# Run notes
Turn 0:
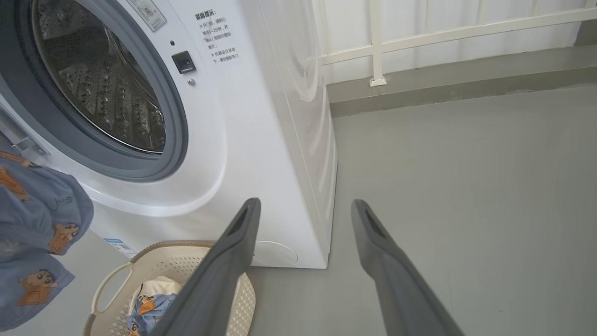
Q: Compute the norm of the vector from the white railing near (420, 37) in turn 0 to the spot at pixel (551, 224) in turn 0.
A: Just about 78 cm.
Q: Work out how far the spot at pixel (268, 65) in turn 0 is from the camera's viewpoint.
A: 26 cm or so.
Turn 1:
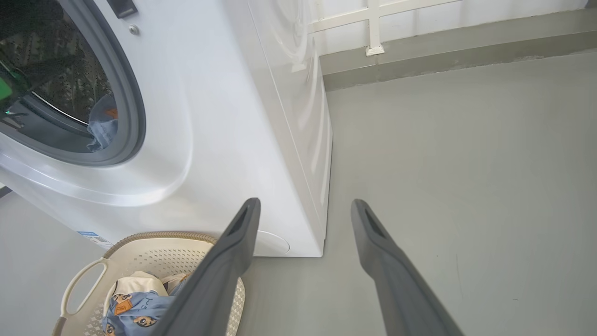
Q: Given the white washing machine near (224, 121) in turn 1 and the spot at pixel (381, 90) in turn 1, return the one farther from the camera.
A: the spot at pixel (381, 90) in turn 1
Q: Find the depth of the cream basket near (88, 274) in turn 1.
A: 41 cm, roughly.
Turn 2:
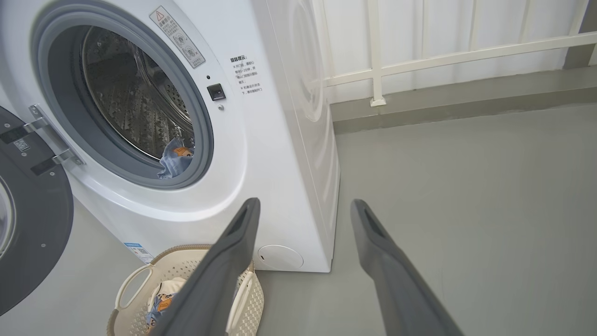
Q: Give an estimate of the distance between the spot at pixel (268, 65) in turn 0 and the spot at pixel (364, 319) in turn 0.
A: That's roughly 44 cm.
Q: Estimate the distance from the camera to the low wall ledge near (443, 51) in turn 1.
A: The camera is 80 cm from the low wall ledge near (443, 51) in turn 1.
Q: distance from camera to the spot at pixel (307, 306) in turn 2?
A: Somewhere near 49 cm.
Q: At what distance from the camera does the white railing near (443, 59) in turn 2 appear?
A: That's 95 cm.
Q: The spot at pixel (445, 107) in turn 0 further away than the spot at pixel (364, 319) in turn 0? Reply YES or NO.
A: YES
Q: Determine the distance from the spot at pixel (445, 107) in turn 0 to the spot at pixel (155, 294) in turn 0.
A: I'd say 107 cm.
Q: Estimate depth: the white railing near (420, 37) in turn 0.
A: The white railing near (420, 37) in turn 0 sits about 90 cm away.
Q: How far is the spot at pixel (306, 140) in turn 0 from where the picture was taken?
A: About 39 cm.
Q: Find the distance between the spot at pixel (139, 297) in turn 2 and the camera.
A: The depth is 50 cm.
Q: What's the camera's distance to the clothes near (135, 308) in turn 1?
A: That's 38 cm.
